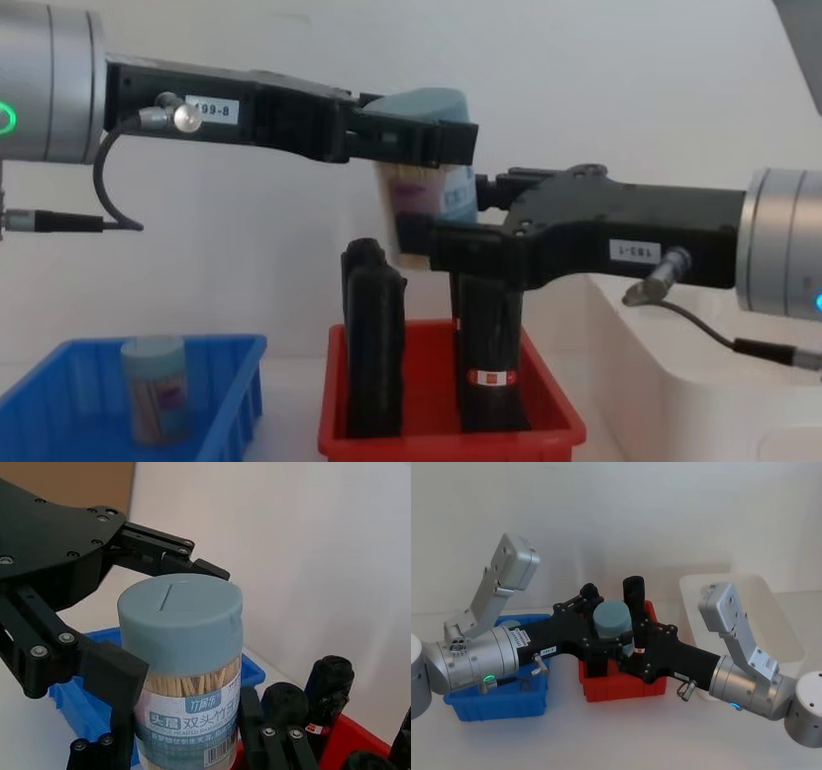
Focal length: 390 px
Question: Is the distance from the camera to the tub seen at (178, 674) greater than the distance to the surface at (156, 553)?
Answer: No.

Question: how far between the tub seen at (178, 674) and the surface at (46, 532)
Use centimetres. No need to be exact. Spell it out.
Answer: Eight centimetres.

Question: depth of the surface at (46, 532)
Use centimetres. No need to be exact. Spell it out.
Answer: Fifteen centimetres.

Question: How far into the scene is the surface at (69, 714), counting from the camera? Use centimetres. No need to be exact. Spell it out.
Answer: Forty-four centimetres.

